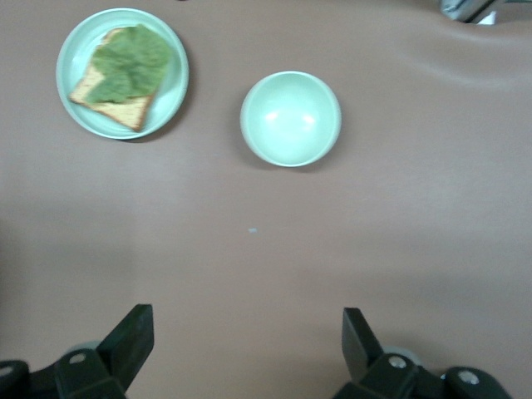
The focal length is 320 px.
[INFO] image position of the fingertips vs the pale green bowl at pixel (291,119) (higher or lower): Lower
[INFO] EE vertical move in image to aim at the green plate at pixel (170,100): Up
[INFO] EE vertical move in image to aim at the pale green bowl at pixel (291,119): Up
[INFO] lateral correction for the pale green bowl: Right
